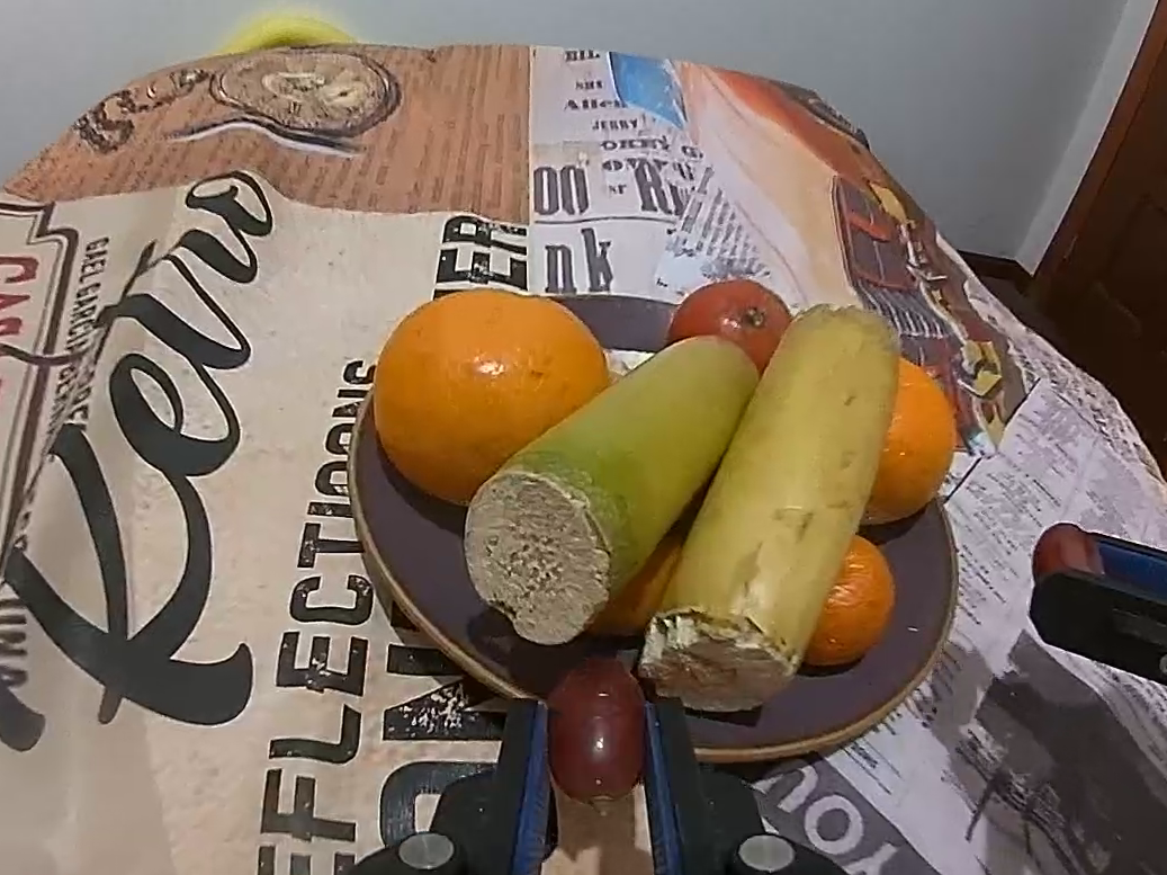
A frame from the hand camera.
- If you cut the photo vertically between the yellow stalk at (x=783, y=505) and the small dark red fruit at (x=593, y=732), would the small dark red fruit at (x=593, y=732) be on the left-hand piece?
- yes
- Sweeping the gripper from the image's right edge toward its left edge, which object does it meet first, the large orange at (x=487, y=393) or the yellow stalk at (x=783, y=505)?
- the yellow stalk
